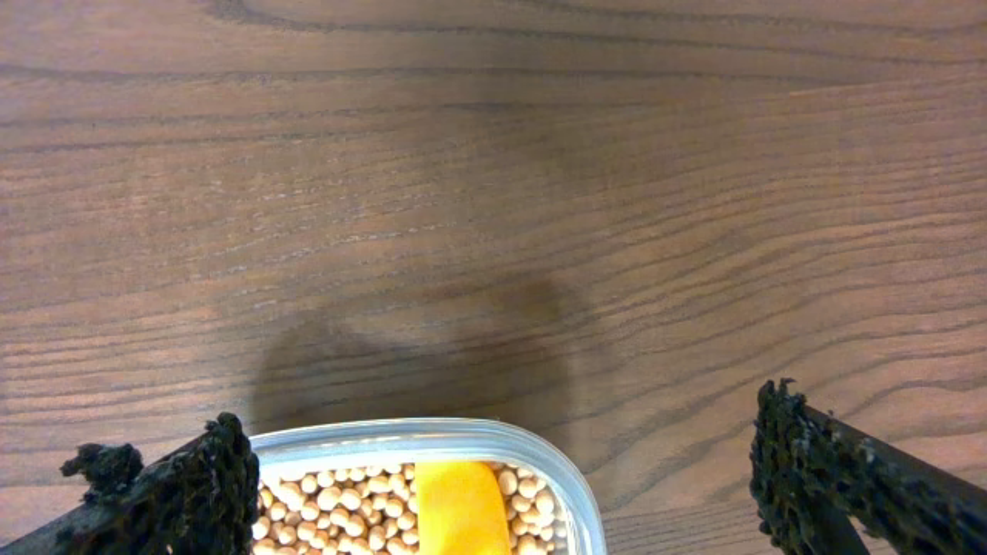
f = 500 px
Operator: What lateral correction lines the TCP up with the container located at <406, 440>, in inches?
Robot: left: 1.1
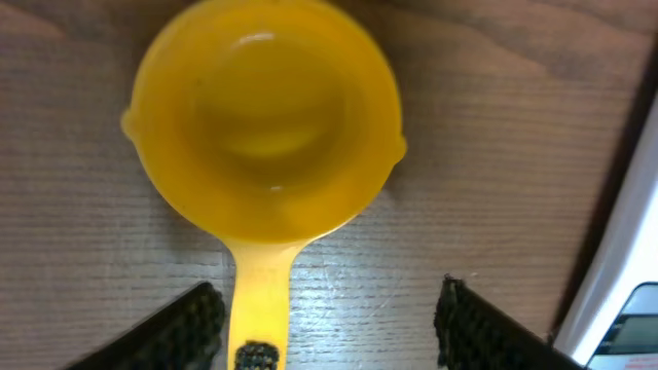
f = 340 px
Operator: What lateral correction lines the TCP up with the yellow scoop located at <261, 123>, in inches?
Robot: left: 0.8
